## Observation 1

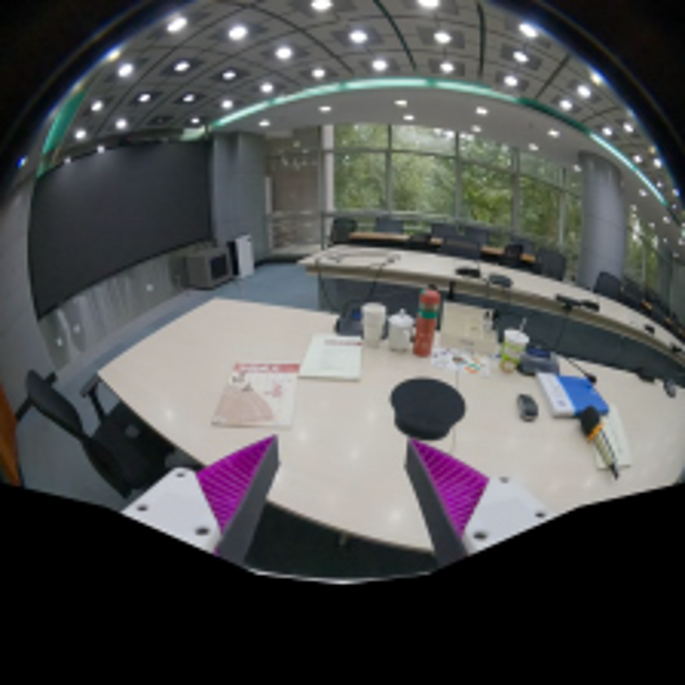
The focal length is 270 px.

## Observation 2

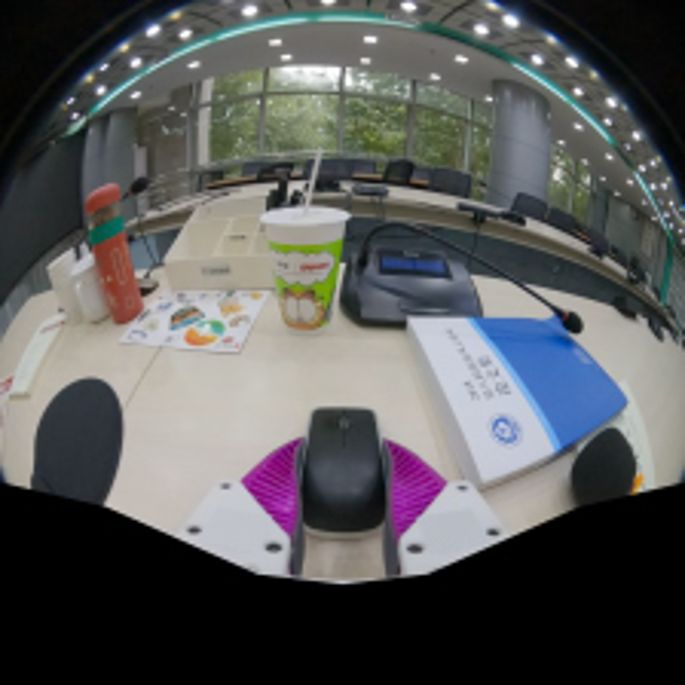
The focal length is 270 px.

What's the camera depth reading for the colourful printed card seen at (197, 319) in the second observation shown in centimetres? 32.9 cm
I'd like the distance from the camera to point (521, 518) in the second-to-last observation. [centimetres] 6.2 cm
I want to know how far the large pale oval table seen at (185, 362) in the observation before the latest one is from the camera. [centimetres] 86.1 cm
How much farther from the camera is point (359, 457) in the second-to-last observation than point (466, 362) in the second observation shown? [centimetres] 28.7 cm
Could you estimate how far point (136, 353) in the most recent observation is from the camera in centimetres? 26.9 cm
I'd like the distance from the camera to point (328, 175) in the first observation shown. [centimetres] 477.1 cm
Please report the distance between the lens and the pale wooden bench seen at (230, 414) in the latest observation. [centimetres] 22.0 cm
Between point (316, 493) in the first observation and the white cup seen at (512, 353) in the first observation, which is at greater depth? the white cup seen at (512, 353) in the first observation
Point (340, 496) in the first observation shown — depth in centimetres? 45.3 cm
